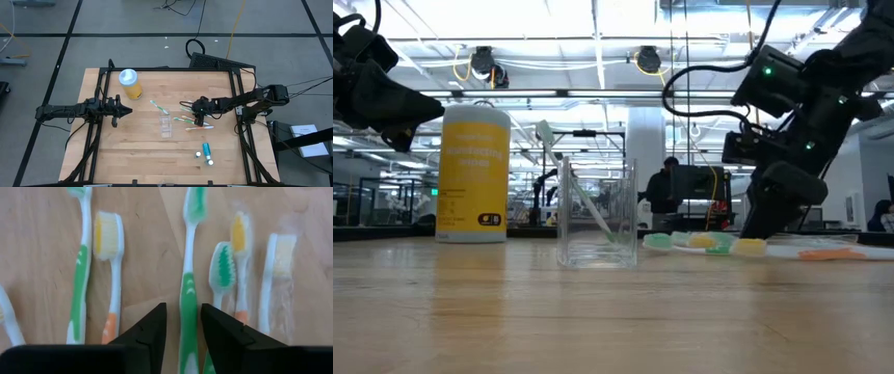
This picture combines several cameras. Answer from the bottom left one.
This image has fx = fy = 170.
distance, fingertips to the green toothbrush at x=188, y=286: 16 millimetres
